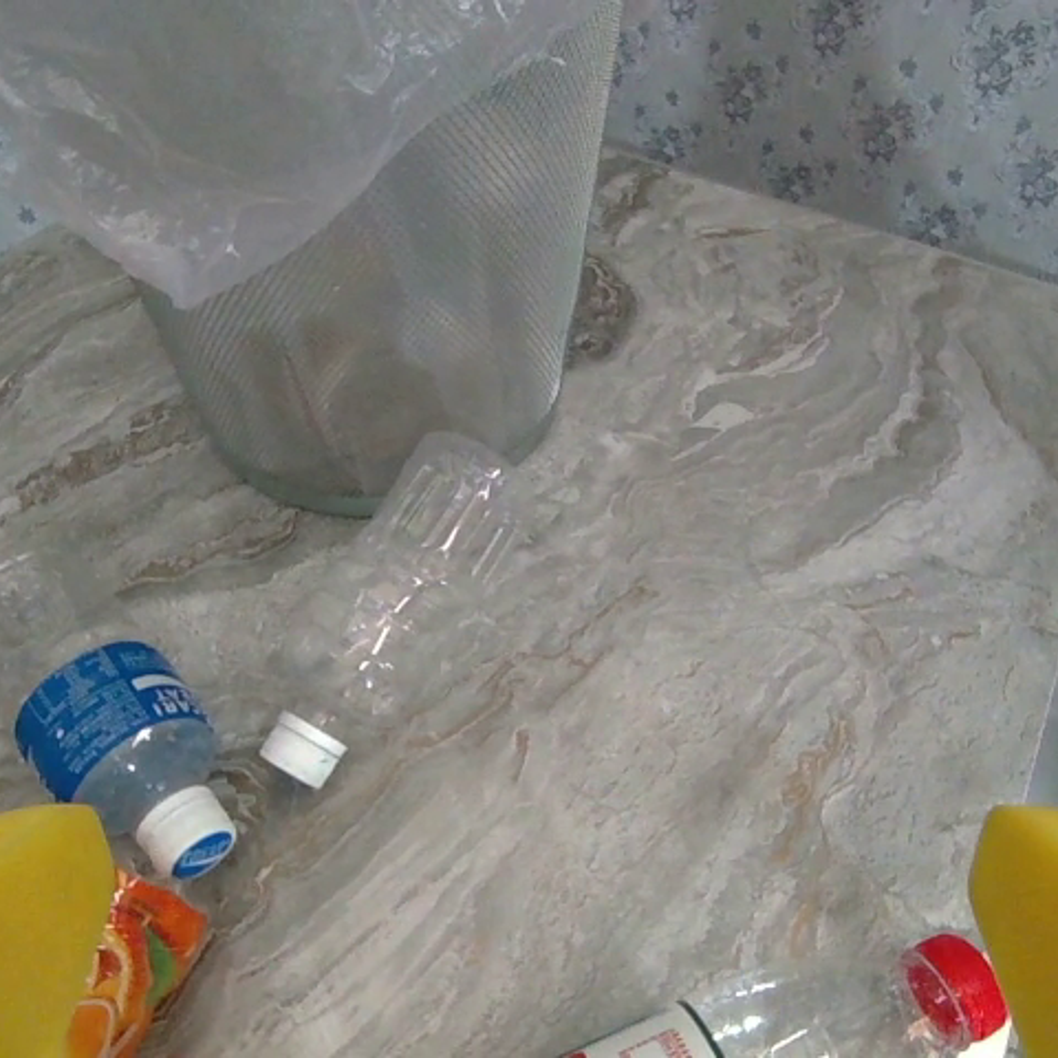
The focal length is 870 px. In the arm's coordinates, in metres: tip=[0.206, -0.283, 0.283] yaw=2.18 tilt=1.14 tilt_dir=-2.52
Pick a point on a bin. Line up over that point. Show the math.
Bin: pixel (384, 331)
Spot straight below the gripper: below the image
Error right in the image ≈ -0.068 m
Error up in the image ≈ 0.268 m
Image right, in the arm's axes = (cos(yaw), sin(yaw)) = (cos(2.18), sin(2.18)) = (-0.572, 0.820)
Image up, in the arm's axes = (-sin(yaw), cos(yaw)) = (-0.820, -0.572)
Move = error right × image right + error up × image up = -0.068 × (-0.572, 0.820) + 0.268 × (-0.820, -0.572) = (-0.181, -0.209) m
Goal = tip + move = (0.206, -0.283) + (-0.181, -0.209) = (0.025, -0.492) m
Length of the move = √((-0.181)² + (-0.209)²) = 0.276 m
Lined up to begin with (within 0.02 m)? 0.276 ≥ 0.02, so no
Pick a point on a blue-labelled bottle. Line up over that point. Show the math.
Blue-labelled bottle: pixel (109, 728)
Spot straight below the gripper: below the image
Error right in the image ≈ -0.162 m
Error up in the image ≈ 0.112 m
Image right, in the arm's axes = (cos(yaw), sin(yaw)) = (cos(2.18), sin(2.18)) = (-0.572, 0.820)
Image up, in the arm's axes = (-sin(yaw), cos(yaw)) = (-0.820, -0.572)
Move = error right × image right + error up × image up = -0.162 × (-0.572, 0.820) + 0.112 × (-0.820, -0.572) = (0.001, -0.197) m
Goal = tip + move = (0.206, -0.283) + (0.001, -0.197) = (0.207, -0.480) m
Length of the move = √(0.001² + (-0.197)²) = 0.197 m
Lined up to begin with (within 0.02 m)? 0.197 ≥ 0.02, so no
